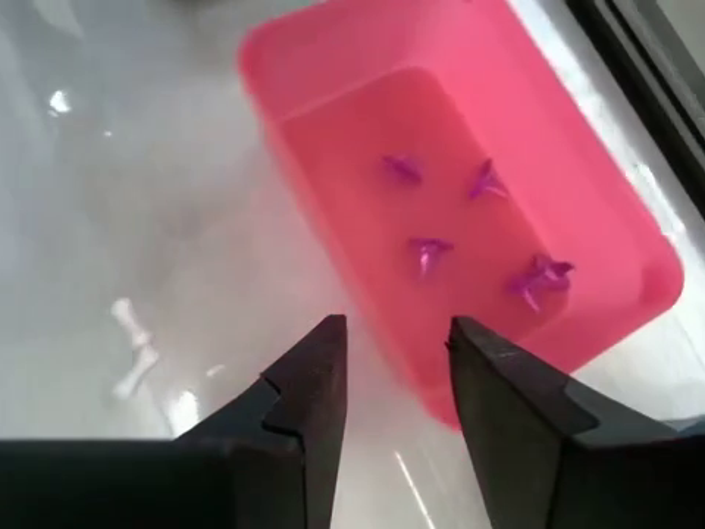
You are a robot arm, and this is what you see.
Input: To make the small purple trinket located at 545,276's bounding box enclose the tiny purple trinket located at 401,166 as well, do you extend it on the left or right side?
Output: left
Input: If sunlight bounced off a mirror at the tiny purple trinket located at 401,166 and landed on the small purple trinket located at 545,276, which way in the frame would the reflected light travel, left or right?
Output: right
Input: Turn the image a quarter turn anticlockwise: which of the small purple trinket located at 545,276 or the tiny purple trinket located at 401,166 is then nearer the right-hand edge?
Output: the small purple trinket
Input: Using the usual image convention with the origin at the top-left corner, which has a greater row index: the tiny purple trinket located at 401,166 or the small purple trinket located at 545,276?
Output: the small purple trinket
